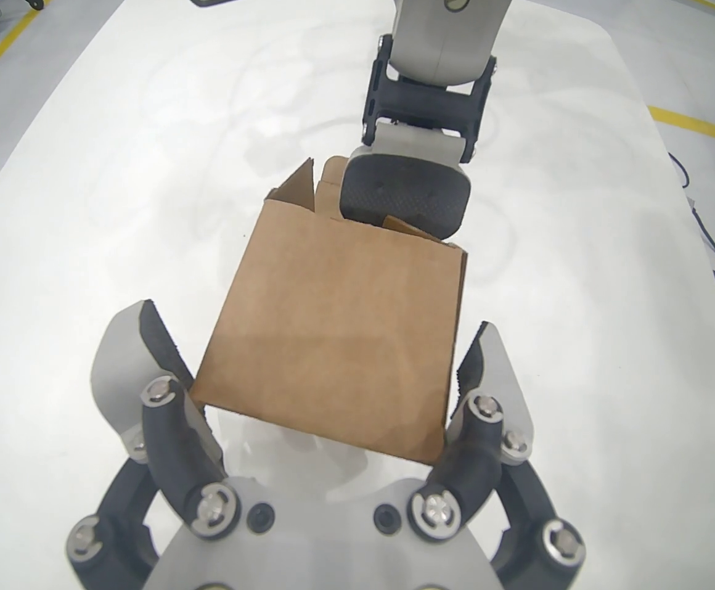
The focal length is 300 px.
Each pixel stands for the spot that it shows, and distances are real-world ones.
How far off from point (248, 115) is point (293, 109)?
3.7 centimetres

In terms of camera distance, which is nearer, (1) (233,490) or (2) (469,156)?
(1) (233,490)

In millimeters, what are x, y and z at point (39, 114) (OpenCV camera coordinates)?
(-273, -158, 215)

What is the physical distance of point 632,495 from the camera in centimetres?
16.9

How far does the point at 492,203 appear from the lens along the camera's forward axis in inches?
9.40

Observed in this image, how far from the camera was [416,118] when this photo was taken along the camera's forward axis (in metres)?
0.129

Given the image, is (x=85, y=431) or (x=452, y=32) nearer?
(x=452, y=32)

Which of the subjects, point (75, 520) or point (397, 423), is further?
point (75, 520)

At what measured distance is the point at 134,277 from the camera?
176 mm

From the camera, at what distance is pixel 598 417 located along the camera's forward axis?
0.607 ft

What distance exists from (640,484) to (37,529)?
342 millimetres

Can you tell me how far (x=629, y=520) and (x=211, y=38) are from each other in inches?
19.57

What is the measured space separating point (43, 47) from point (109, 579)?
217.8cm

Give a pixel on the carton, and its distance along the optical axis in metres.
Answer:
(345, 287), 0.101 metres

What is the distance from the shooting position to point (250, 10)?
29.6 cm

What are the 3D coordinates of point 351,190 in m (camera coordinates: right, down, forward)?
(-0.003, -0.048, 0.140)

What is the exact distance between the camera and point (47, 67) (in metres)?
1.091

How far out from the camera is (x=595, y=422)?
0.184m
